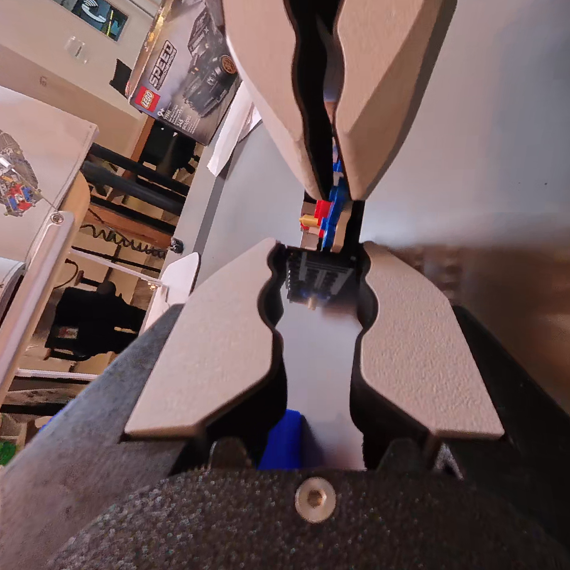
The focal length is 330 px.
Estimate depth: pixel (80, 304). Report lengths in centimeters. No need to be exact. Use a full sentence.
In camera coordinates, pixel (80, 304) has a depth of 221 centimeters.

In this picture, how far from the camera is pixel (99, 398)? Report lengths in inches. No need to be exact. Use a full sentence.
Measured from the camera, pixel (99, 398) is 3 inches away.

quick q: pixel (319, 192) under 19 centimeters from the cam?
yep

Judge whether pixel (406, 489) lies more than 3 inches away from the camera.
nope

